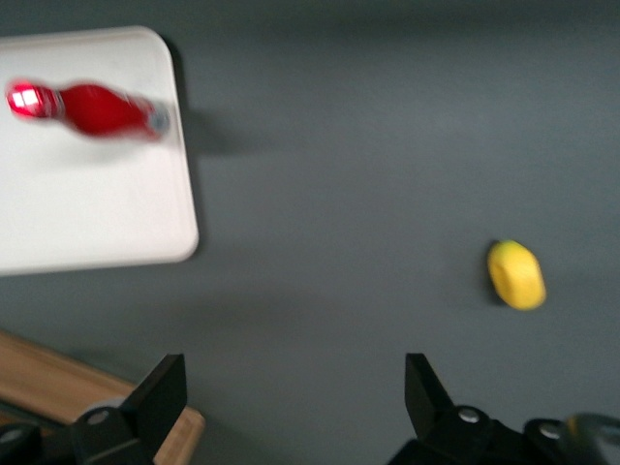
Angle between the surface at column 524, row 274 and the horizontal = 11°
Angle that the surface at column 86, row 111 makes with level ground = 66°
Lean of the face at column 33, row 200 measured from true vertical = 89°
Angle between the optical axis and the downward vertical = 12°
